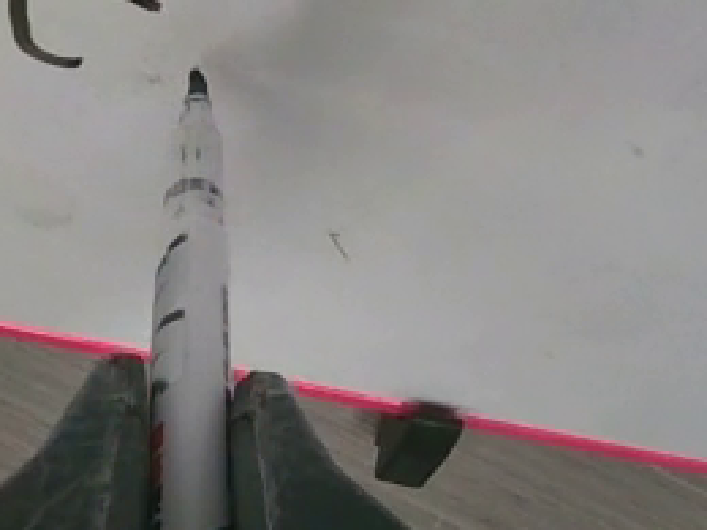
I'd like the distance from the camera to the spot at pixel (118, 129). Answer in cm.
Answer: 20.8 centimeters
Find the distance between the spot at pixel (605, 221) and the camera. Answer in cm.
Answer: 22.0 centimeters
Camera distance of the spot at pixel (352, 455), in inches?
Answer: 12.8 inches
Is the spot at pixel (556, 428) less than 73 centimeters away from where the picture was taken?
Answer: Yes
